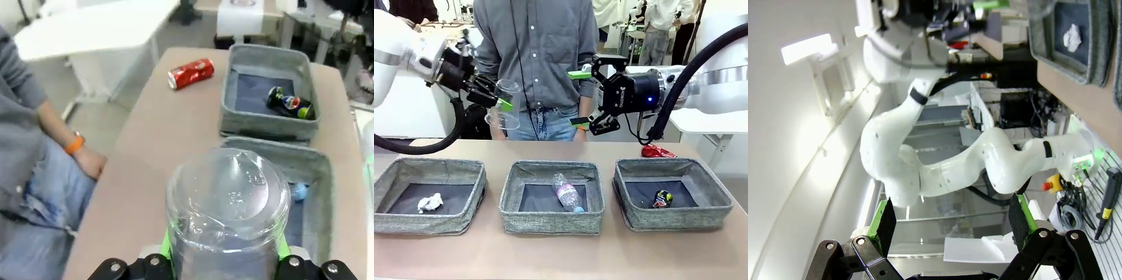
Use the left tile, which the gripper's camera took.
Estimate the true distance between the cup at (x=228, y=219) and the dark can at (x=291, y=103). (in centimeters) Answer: I get 53.4 centimeters.
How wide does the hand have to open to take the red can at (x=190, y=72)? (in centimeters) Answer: 5.9 centimeters or so.
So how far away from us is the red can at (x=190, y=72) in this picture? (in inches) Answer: That's 25.7 inches.
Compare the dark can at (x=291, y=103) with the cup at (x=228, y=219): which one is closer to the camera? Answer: The cup.
